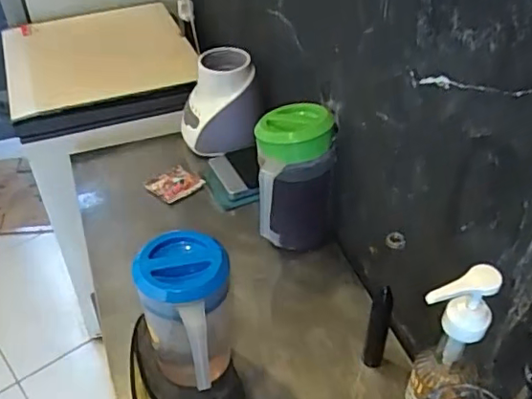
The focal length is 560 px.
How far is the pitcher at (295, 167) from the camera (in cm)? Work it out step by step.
Opposite edges: (295, 102), (295, 251)
True size ≈ 26.3 cm
Size in the image = 251 - 102 = 149 px
Depth = focal length × true size / size in the image = 560 × 26.3 / 149 = 98.8 cm
